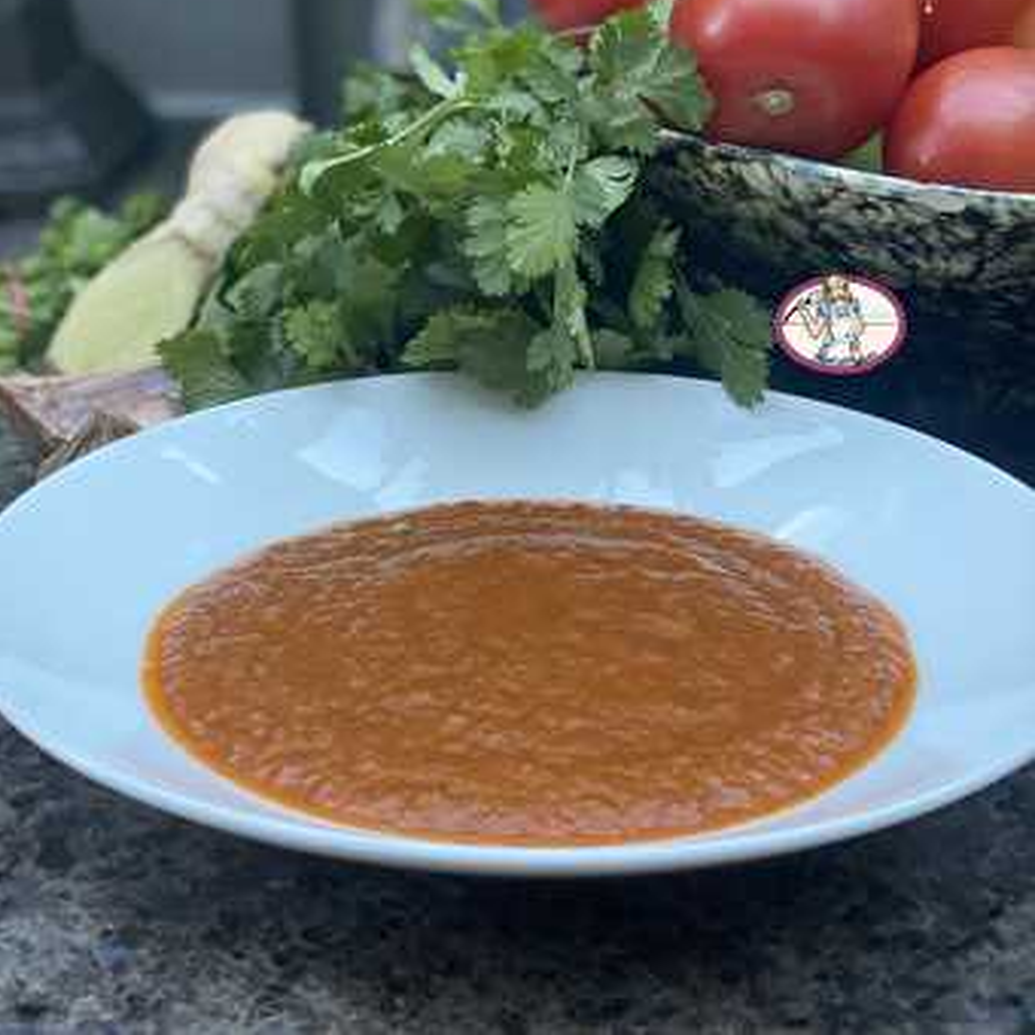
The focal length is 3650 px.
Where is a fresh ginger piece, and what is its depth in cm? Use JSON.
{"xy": [178, 251], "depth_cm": 115.6}
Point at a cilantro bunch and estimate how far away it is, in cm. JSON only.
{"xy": [482, 226], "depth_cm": 100.5}
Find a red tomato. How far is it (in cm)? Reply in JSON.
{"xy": [799, 35], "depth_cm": 99.7}
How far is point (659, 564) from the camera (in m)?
0.961
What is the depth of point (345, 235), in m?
1.043
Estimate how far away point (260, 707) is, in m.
0.901
